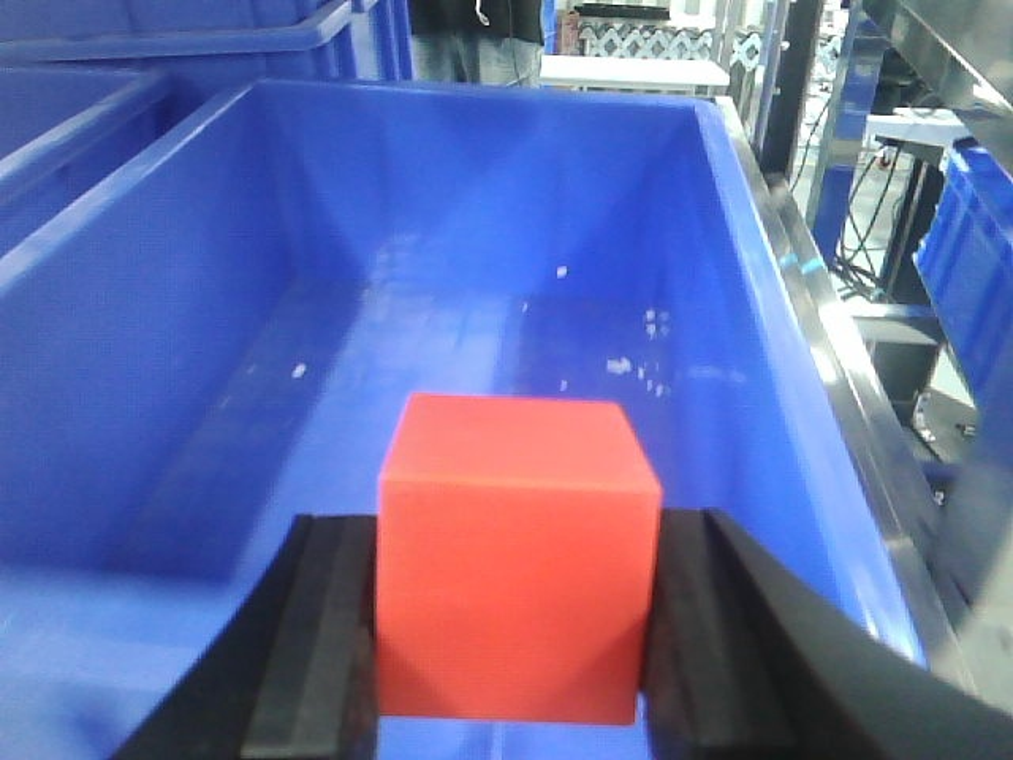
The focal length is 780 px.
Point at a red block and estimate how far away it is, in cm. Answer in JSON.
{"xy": [518, 554], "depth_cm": 9.6}
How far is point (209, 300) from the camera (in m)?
0.521
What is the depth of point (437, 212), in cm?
62.5
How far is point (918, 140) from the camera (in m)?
1.260
